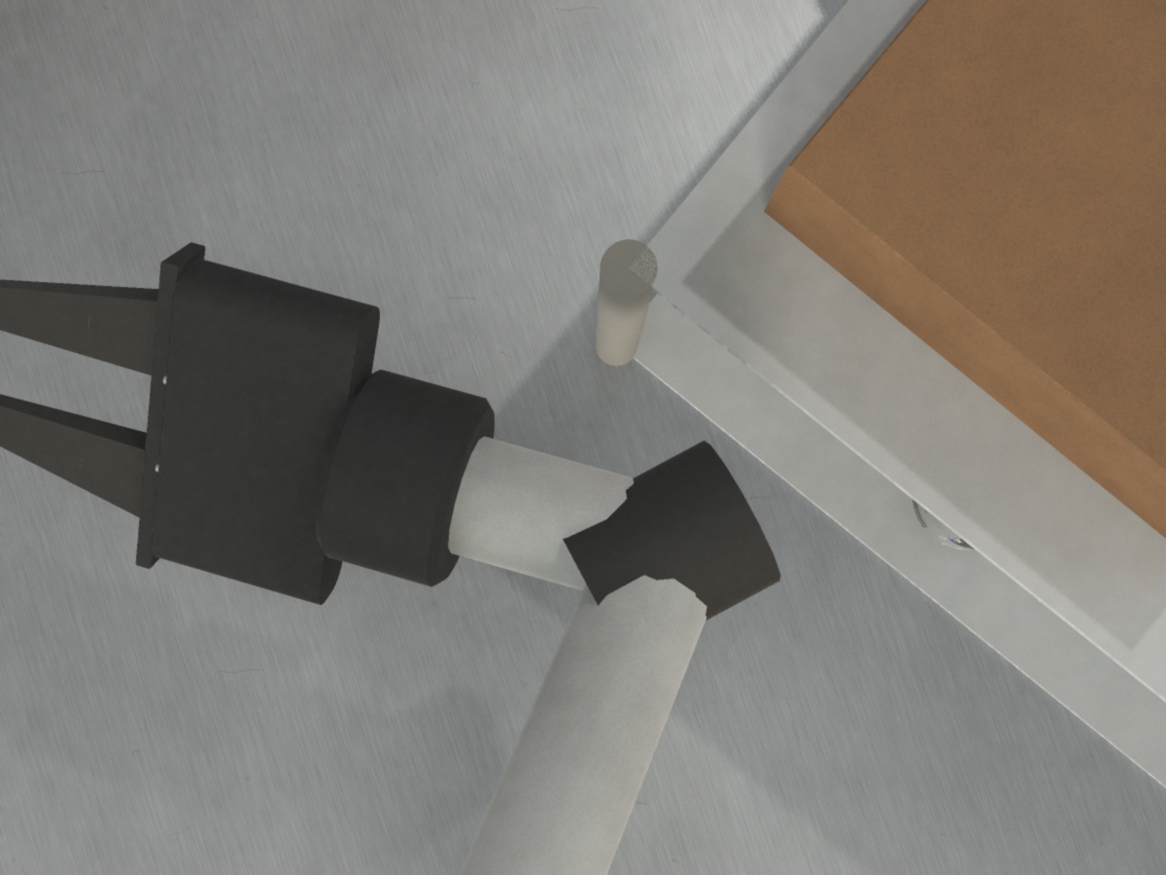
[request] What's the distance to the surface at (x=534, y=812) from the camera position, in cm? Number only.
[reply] 44.9
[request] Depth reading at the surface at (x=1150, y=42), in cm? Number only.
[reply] 49.4
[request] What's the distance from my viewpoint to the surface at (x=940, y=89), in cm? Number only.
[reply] 49.3
